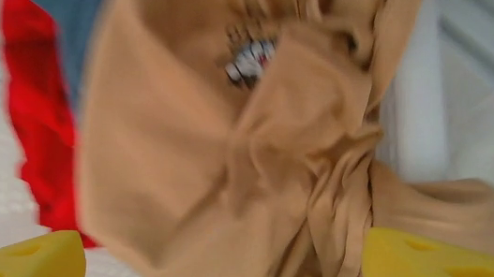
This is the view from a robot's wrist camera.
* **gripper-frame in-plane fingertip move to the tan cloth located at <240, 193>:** right 0.010m, down 0.041m
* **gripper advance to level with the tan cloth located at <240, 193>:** 0.072m
